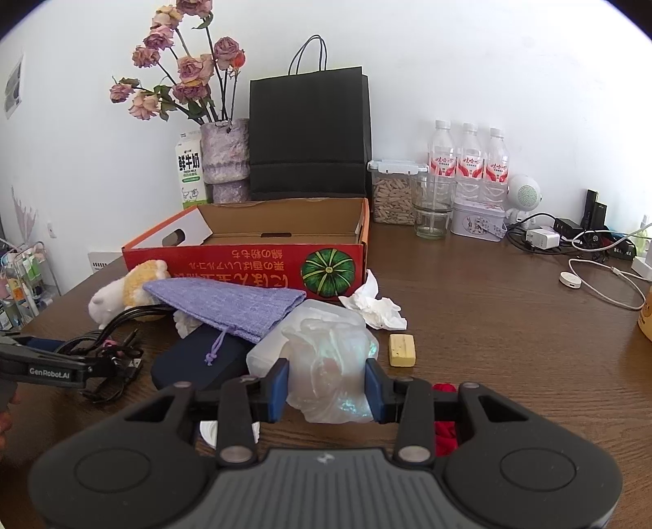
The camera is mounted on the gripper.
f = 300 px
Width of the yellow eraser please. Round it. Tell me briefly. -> Something like 0.02 m.
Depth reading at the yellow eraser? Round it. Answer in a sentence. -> It's roughly 0.25 m from the lens.
